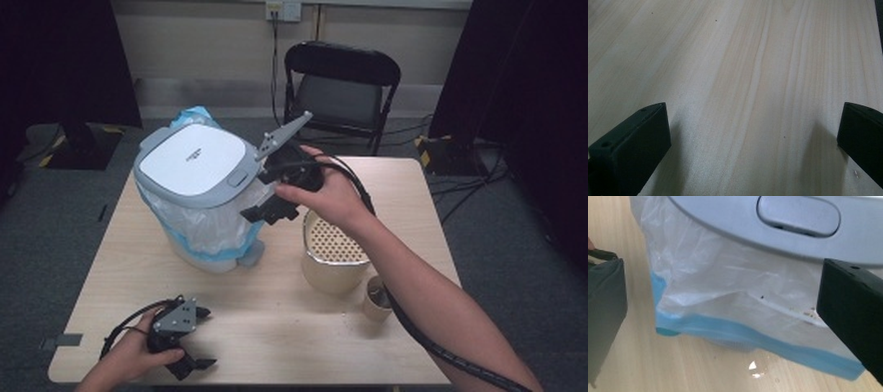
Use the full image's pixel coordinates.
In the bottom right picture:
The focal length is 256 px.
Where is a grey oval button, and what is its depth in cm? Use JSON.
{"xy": [799, 214], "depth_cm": 12.7}
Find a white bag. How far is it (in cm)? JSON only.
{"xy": [727, 275], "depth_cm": 15.6}
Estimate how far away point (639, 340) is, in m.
0.336
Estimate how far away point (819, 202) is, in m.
0.129
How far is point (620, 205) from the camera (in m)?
0.440
